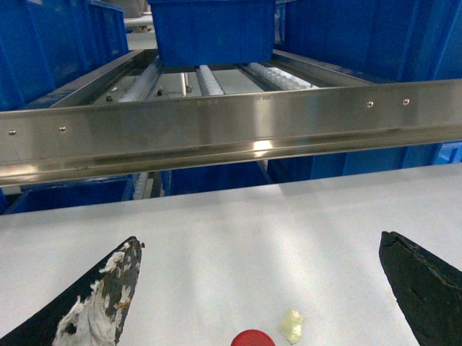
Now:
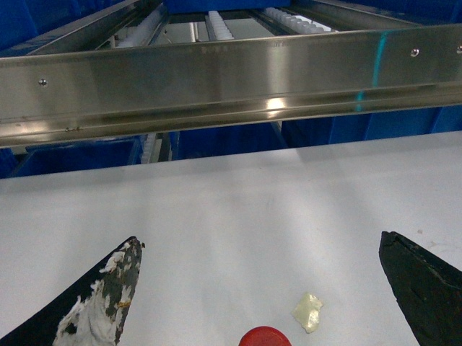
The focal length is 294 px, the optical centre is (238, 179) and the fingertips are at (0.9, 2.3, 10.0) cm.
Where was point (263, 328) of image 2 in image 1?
[250, 331]
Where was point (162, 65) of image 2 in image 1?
[163, 115]
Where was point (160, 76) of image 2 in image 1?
[160, 123]
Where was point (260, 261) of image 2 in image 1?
[248, 282]
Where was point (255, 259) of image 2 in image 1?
[243, 281]
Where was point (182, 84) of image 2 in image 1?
[178, 130]
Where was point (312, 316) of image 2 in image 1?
[295, 330]
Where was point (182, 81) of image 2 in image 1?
[179, 128]
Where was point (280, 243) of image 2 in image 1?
[265, 266]
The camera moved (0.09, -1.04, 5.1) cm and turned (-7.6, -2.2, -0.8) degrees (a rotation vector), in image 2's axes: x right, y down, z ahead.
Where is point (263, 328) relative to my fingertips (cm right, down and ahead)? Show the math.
Match in image 1: (250, 331)
Lens distortion: small
Corrected for the turn = (250, 331) rotated by (7.6, 2.2, 0.8) degrees = (259, 285)
Shift in y = 285 − 328 = -43 px
Pixels from centre = 285 − 179 = 106 px
Depth = (focal length × move down − pixels from centre × move ahead) ÷ shift = (294 × (-1.04) − 106 × 5.1) ÷ (-43) = (-305.76 − 540.6) ÷ (-43) = -846.36 ÷ (-43) = 19.7 cm
Right of the camera = (x − centre x) × depth ÷ focal length = (263 − 238) × 19.7 ÷ 294 = 1.7 cm
Down from the camera = (y − centre y) × depth ÷ focal length = (328 − 179) × 19.7 ÷ 294 = 10.0 cm
From the fingertips = (right, down, depth) − fingertips = (1.7, 10.0, 19.7) − (0.9, 2.3, 10.0) = (0.8, 7.7, 9.7) cm
Between the fingers? no
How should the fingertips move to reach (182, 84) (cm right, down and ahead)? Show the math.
Match in image 1: (178, 130)
Lens distortion: small
Corrected for the turn = (178, 130) rotated by (7.6, 2.2, 0.8) degrees = (189, 88)
Shift in x = 189 − 182 = 7 px, too small to triangulate
Depth by eye ≈ 32.5 cm
Right of the camera = (x − centre x) × depth ÷ focal length = (182 − 238) × 32.5 ÷ 294 = -6.2 cm
Down from the camera = (y − centre y) × depth ÷ focal length = (84 − 179) × 32.5 ÷ 294 = -10.5 cm
From the fingertips = (right, down, depth) − fingertips = (-6.2, -10.5, 32.5) − (0.9, 2.3, 10.0) = (-7.1, -12.8, 22.5) cm
Between the fingers? no
